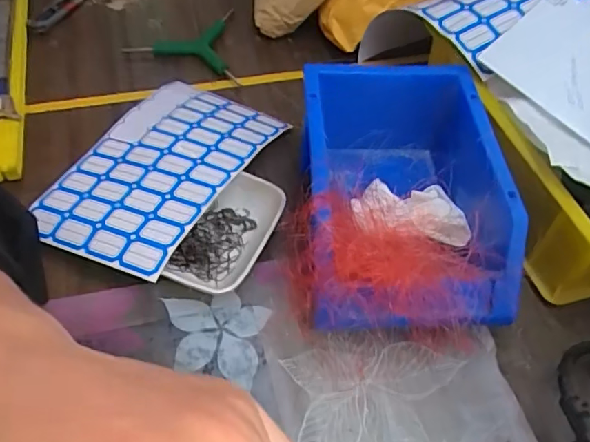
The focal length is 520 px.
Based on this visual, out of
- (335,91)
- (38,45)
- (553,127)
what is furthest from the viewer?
(38,45)

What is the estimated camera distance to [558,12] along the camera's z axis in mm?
384

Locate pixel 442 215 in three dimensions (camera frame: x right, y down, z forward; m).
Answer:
(0.097, -0.004, 0.341)

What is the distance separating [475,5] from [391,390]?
0.950 ft

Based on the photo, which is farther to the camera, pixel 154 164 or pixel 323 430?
pixel 154 164

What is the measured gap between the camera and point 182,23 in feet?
1.754

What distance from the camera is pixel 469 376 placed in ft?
1.041

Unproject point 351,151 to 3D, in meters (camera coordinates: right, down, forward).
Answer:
(0.047, -0.058, 0.427)

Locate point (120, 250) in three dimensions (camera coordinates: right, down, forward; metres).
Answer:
(-0.110, 0.018, 0.327)

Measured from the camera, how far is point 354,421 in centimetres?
29.7

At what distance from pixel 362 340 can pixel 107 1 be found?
0.450 meters

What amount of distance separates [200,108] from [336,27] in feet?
0.538

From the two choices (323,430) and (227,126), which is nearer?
(323,430)

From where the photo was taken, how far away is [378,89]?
0.384 meters

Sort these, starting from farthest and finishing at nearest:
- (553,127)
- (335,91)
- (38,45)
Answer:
(38,45) → (335,91) → (553,127)

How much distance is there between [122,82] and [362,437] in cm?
38.3

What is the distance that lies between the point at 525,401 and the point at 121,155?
32.2cm

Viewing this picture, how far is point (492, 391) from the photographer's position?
311mm

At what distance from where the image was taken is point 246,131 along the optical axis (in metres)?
0.417

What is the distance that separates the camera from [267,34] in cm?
52.2

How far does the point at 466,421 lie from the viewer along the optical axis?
30.2 cm

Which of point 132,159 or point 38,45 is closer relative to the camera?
point 132,159

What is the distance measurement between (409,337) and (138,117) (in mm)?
272
